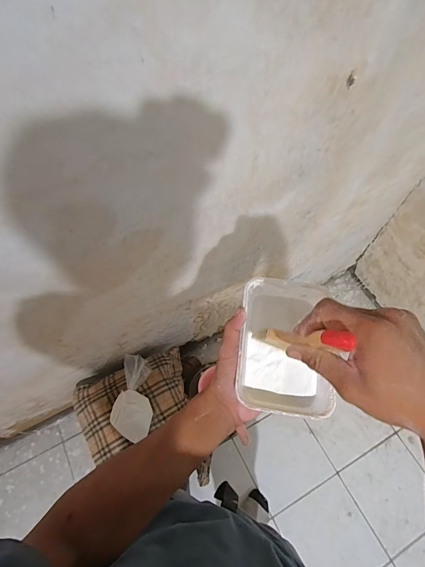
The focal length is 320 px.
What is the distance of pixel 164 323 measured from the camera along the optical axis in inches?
41.02

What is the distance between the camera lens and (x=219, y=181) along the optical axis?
24.34 inches

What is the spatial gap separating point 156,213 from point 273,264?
548 mm

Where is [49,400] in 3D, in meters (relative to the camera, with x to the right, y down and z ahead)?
(-0.551, 0.395, 1.098)

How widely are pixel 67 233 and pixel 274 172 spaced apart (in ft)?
1.386

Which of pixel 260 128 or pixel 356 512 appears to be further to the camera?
pixel 356 512

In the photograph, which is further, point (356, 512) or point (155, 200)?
point (356, 512)

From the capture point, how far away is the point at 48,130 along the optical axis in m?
0.390

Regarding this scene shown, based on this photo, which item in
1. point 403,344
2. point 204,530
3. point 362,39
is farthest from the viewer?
point 362,39

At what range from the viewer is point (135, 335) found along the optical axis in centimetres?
101.1

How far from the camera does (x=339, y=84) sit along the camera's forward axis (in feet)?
1.853

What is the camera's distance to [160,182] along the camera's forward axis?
1.800 ft

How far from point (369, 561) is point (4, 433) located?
1333 mm

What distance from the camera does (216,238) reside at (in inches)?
30.80

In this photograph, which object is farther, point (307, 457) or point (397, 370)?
point (307, 457)

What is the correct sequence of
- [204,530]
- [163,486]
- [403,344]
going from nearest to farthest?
[403,344] → [163,486] → [204,530]

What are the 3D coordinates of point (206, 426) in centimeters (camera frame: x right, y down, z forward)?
(-0.8, 17.0, 38.6)

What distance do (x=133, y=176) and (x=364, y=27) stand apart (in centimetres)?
41.7

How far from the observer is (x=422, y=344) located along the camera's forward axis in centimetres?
23.8

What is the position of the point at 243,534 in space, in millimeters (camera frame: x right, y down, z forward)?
(40, 319, 413)

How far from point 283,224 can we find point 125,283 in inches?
17.43

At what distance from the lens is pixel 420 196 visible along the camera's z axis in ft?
3.598

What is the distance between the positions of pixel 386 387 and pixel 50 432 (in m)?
1.377
